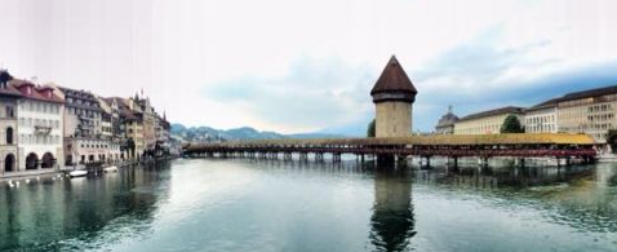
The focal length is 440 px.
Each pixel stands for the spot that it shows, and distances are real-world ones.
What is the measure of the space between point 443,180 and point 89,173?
150 ft

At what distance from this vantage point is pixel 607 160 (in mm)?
77972

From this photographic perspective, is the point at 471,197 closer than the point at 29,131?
Yes

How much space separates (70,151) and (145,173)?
18527 mm

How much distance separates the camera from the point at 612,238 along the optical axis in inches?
800

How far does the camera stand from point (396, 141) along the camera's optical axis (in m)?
79.5

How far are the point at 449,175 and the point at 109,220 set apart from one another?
43046 mm

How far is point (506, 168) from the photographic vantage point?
67.1 metres

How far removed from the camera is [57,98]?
6266cm

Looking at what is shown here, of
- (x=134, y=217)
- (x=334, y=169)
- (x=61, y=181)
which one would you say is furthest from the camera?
(x=334, y=169)

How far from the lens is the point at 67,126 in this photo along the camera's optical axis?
7615 centimetres

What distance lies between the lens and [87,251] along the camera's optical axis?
743 inches

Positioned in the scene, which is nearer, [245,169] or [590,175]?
[590,175]

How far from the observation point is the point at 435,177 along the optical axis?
53007mm

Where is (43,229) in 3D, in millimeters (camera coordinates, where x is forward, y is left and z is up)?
(23100, 14215, -5537)

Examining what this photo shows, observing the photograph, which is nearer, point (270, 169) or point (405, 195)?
point (405, 195)

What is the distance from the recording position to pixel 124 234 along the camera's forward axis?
22.1 metres

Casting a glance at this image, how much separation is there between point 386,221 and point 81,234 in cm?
1642

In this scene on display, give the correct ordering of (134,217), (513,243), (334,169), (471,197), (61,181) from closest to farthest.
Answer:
(513,243), (134,217), (471,197), (61,181), (334,169)

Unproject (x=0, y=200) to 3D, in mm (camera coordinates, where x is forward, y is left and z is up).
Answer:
(32308, 23103, -5622)

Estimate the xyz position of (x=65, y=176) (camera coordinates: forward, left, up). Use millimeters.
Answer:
(54091, 30456, -6308)

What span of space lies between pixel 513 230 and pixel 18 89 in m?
61.1

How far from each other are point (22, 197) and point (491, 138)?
62.4 m
